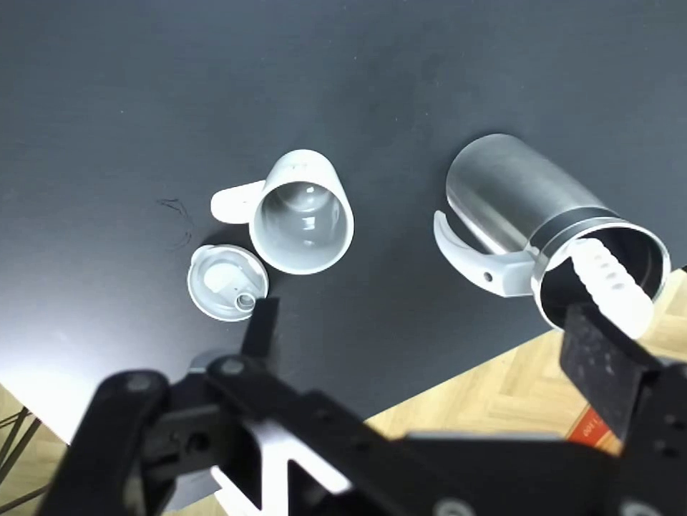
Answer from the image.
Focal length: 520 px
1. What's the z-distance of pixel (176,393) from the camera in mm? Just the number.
111
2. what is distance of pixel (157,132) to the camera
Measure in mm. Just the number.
511
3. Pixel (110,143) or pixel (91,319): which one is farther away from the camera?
pixel (91,319)
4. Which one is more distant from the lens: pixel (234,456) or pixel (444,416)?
pixel (444,416)
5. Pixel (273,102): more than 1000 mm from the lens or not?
No
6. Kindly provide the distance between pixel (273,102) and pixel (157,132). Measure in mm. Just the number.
118
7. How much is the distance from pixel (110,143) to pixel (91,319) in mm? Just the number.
212
